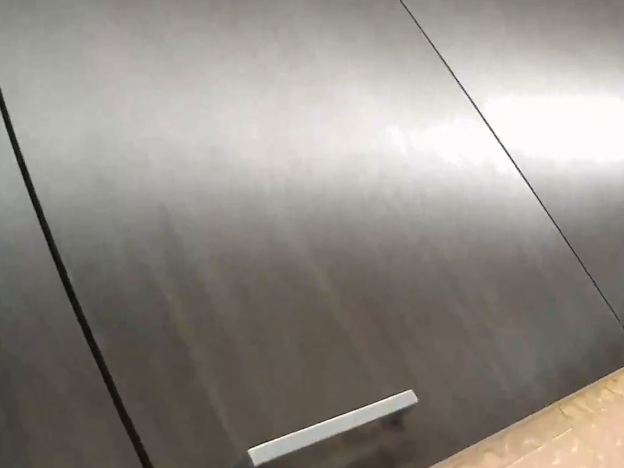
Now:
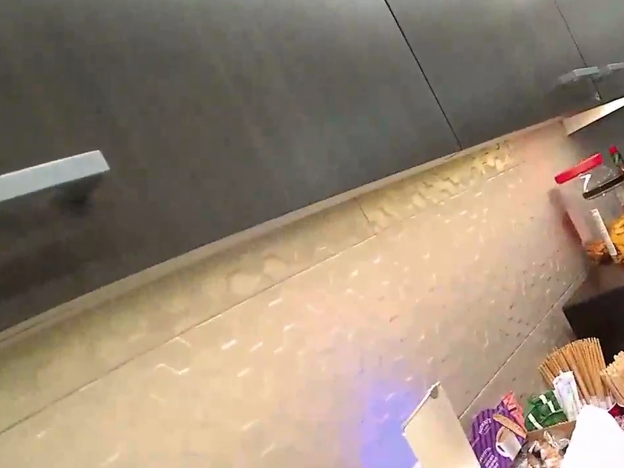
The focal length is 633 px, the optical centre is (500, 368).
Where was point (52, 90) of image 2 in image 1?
[373, 351]
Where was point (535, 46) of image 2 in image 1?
out of view
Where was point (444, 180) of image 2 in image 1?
out of view
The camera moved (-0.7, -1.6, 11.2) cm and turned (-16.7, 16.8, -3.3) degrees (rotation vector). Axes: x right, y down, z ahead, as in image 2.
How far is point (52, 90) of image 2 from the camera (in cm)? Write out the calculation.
Same point in image 1: (373, 351)
Lens distortion: too large to triangulate
Depth by eye ≈ 22.5 cm
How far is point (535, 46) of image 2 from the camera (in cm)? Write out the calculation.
Same point in image 1: out of view, so can't triangulate
Depth by eye ≈ 71.7 cm
